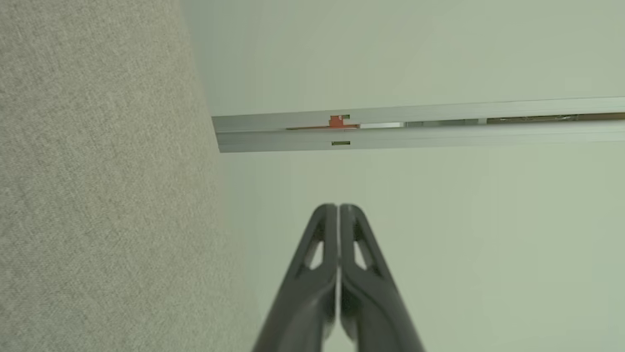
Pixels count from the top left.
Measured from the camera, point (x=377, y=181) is eighty centimetres away.
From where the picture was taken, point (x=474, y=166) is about seventy-seven centimetres away.
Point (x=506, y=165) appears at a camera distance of seventy-six centimetres.
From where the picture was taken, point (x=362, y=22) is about sixty-six centimetres away.
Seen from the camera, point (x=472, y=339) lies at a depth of one hundred one centimetres.
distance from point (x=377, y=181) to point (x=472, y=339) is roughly fifty-four centimetres
